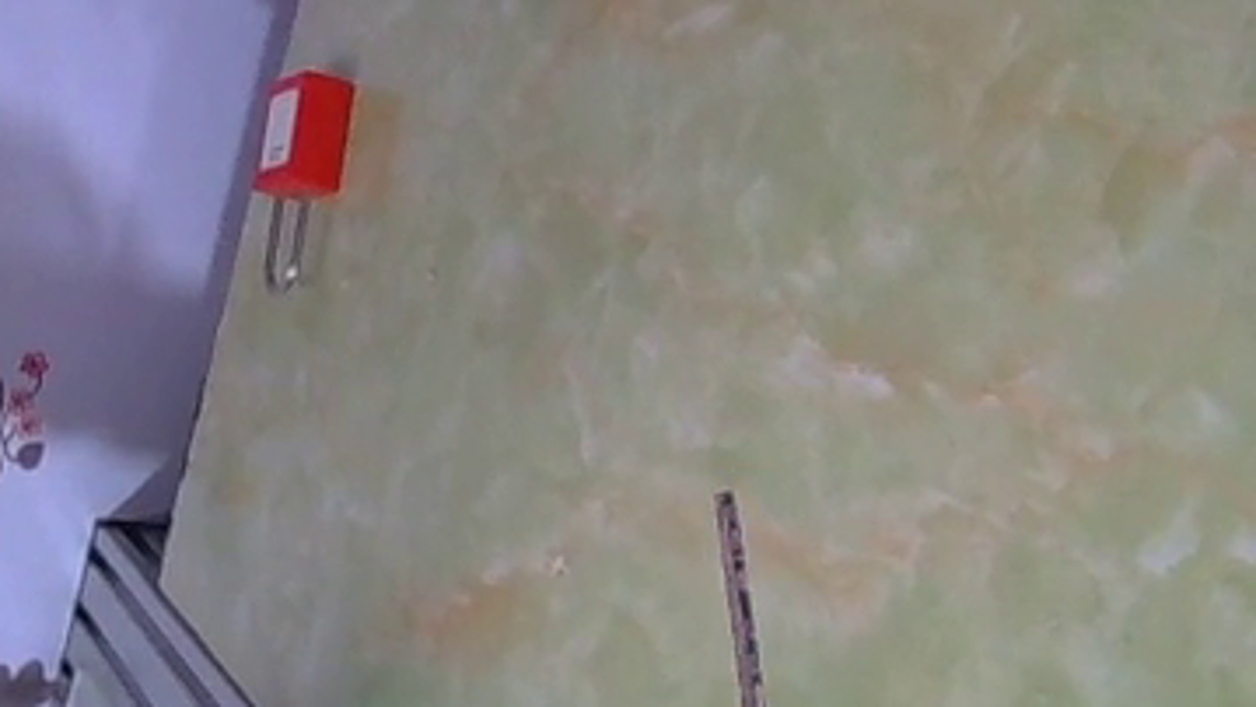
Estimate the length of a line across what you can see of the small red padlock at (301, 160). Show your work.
Actual span ≈ 8.8 cm
Opposite edges: (279, 290), (317, 72)
Span in the image = √((317 - 279)² + (290 - 72)²) = 221 px
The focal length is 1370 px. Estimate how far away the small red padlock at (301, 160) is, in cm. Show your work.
Distance = focal length × actual span / span in the image = 1370 × 8.8 / 221 = 54.6 cm
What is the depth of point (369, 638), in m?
0.451
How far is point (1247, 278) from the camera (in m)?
0.237
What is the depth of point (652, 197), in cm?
37.3
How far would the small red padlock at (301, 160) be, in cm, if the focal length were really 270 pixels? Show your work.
Distance = focal length × actual span / span in the image = 270 × 8.8 / 221 = 10.8 cm
